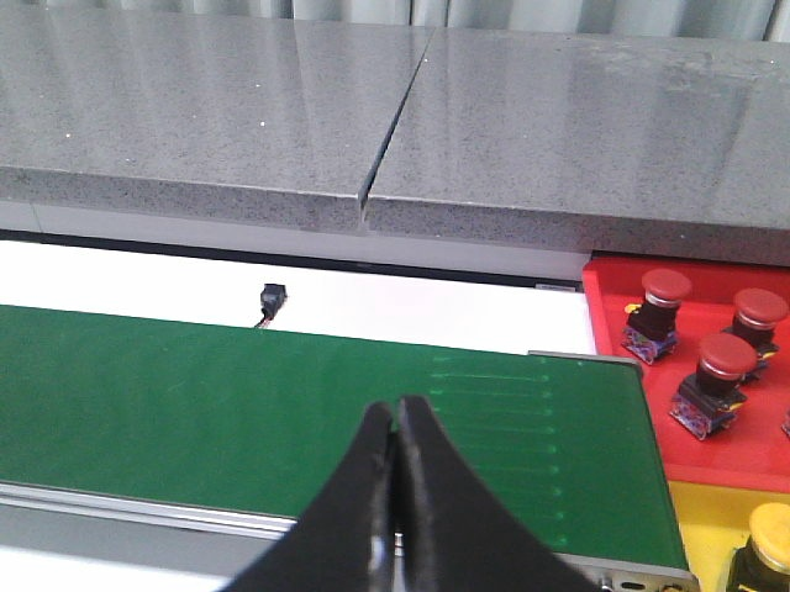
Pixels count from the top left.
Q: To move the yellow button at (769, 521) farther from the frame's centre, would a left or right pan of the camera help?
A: left
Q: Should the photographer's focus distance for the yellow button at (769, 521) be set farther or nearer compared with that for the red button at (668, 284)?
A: nearer
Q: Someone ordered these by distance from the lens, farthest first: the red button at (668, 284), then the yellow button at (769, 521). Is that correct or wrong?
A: correct
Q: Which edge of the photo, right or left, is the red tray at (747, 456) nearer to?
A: right
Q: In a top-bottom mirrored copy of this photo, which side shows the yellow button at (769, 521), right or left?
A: right
